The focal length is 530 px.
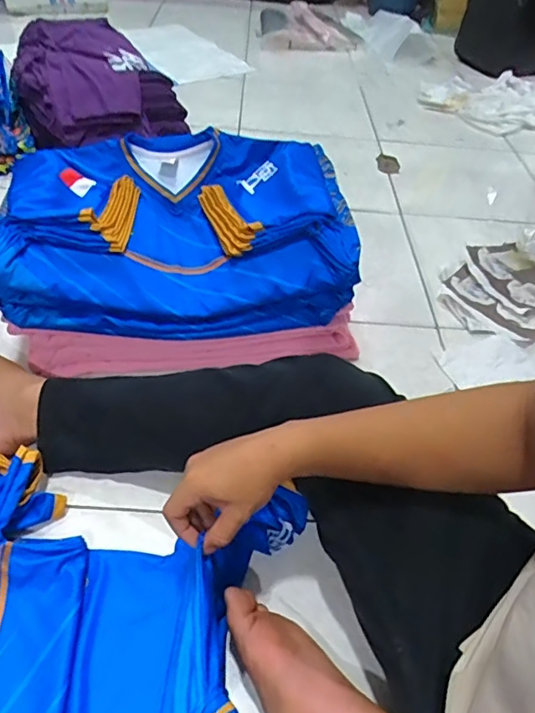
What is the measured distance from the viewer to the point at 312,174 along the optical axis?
87.9 cm

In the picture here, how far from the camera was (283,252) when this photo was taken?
768mm

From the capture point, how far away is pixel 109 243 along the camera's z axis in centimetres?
74.5

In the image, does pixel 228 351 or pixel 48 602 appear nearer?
pixel 48 602

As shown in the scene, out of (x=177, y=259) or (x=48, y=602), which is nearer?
(x=48, y=602)

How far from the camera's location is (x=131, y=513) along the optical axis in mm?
681

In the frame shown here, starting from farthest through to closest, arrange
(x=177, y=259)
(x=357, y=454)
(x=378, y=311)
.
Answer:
(x=378, y=311)
(x=177, y=259)
(x=357, y=454)

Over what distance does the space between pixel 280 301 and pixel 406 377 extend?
0.28 meters

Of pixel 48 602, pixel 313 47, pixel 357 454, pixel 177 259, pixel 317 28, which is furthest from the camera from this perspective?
pixel 317 28

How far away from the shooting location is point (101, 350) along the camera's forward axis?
818mm

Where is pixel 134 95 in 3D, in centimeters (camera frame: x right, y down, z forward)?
(-31.3, -61.2, 125.6)

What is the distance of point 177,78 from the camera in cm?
194.2

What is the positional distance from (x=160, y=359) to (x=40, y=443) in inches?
8.97

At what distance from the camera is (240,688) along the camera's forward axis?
55.7 centimetres

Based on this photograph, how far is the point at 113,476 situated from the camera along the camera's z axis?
711 millimetres

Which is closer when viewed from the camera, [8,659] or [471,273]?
[8,659]

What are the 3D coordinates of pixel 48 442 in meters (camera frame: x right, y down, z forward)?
(-0.291, 0.114, 0.698)

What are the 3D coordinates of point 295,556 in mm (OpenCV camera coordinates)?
(34, 245, 650)

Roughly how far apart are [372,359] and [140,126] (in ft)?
2.66

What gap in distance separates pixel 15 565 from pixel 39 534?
0.06 meters

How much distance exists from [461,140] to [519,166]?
257mm

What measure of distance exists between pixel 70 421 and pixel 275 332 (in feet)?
1.07

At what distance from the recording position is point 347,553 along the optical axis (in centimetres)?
55.1
